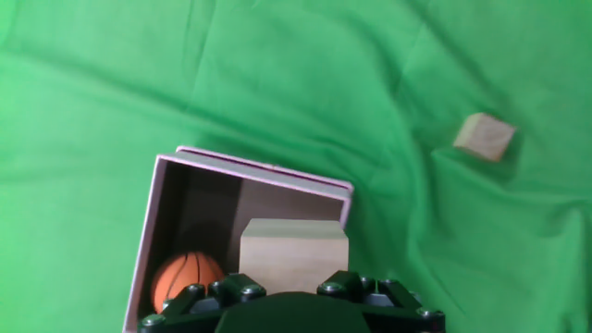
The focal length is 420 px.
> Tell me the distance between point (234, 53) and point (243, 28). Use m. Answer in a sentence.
Point (234, 53) and point (243, 28) sit about 0.023 m from each other.
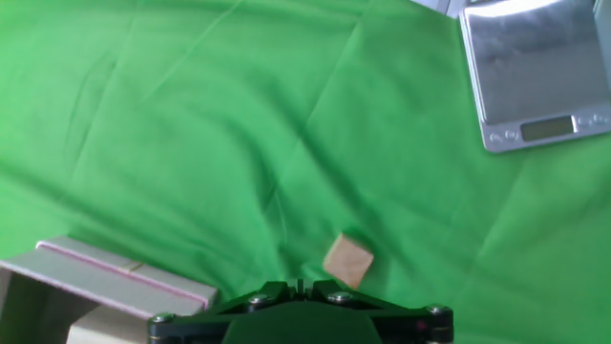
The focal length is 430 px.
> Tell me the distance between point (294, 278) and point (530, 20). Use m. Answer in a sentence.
Point (294, 278) and point (530, 20) sit about 0.294 m from each other.
